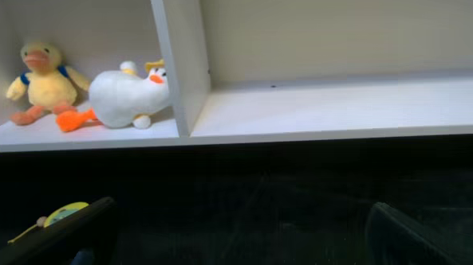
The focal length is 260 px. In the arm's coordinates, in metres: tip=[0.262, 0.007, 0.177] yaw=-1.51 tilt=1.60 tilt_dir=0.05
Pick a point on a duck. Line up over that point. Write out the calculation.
Duck: at (42, 82)
Spot straight below the gripper: below the picture
Error right in the picture ~ -0.321 m
Error up in the picture ~ 0.310 m
Picture right, in the arm's axes = (cos(yaw), sin(yaw)) = (cos(-1.51), sin(-1.51)) = (0.061, -0.998)
Picture up, in the arm's axes = (-sin(yaw), cos(yaw)) = (0.998, 0.061)
Move = error right * picture right + error up * picture up = -0.321 * (0.061, -0.998) + 0.310 * (0.998, 0.061) = (0.290, 0.339) m
New position = tip + move = (0.262, 0.007) + (0.290, 0.339) = (0.552, 0.346) m
Distance to move = sqrt(0.290**2 + 0.339**2) = 0.446 m
Lined up before moving (within 0.02 m)? 0.446 >= 0.02, so no
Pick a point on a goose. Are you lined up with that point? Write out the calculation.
Goose: at (126, 98)
Spot straight below the gripper: below the picture
Error right in the picture ~ -0.153 m
Error up in the picture ~ 0.229 m
Picture right, in the arm's axes = (cos(yaw), sin(yaw)) = (cos(-1.51), sin(-1.51)) = (0.061, -0.998)
Picture up, in the arm's axes = (-sin(yaw), cos(yaw)) = (0.998, 0.061)
Move = error right * picture right + error up * picture up = -0.153 * (0.061, -0.998) + 0.229 * (0.998, 0.061) = (0.219, 0.167) m
New position = tip + move = (0.262, 0.007) + (0.219, 0.167) = (0.481, 0.174) m
Distance to move = sqrt(0.219**2 + 0.167**2) = 0.275 m
Lined up (within 0.02 m)? 0.275 >= 0.02, so no
